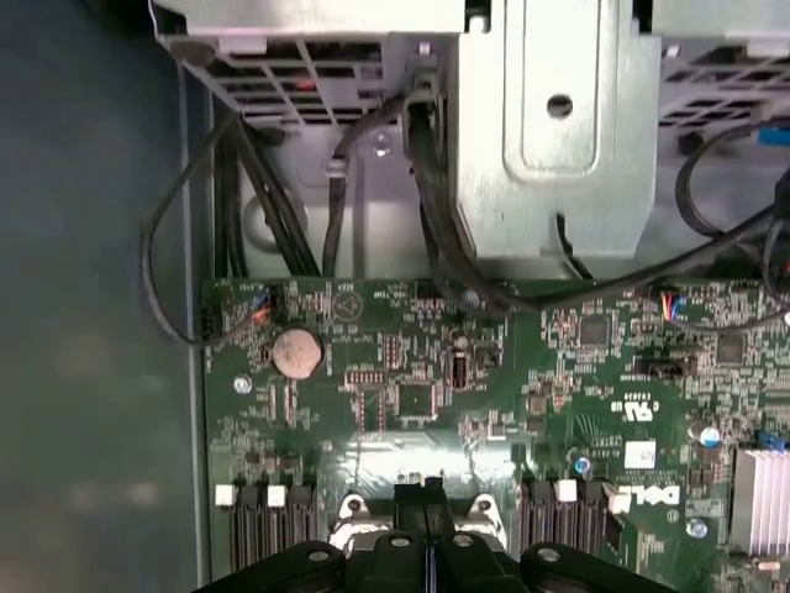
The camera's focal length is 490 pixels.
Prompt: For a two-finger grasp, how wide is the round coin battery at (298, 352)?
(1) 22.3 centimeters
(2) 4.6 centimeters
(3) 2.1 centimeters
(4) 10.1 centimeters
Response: 3

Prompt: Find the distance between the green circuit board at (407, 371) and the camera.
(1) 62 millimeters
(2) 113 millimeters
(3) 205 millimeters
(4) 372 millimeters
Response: 3

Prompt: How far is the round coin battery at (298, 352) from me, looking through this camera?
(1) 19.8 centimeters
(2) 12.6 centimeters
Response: 1

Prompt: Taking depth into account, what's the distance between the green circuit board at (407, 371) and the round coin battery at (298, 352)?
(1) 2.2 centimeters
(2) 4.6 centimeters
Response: 2

